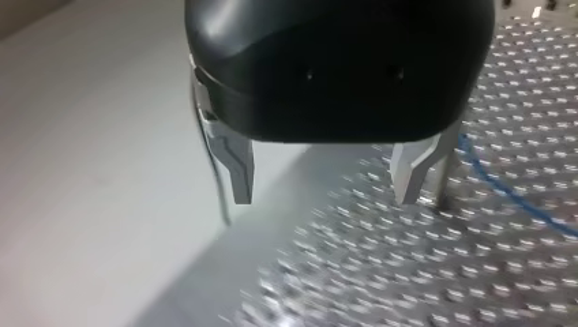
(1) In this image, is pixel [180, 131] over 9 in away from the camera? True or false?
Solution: True.
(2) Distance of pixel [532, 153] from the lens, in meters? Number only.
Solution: 0.320
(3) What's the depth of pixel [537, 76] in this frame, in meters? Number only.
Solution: 0.371
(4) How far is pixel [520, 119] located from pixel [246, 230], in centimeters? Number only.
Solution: 24.2
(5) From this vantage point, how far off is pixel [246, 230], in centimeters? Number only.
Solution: 30.9
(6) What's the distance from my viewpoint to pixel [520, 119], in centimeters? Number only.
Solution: 34.3
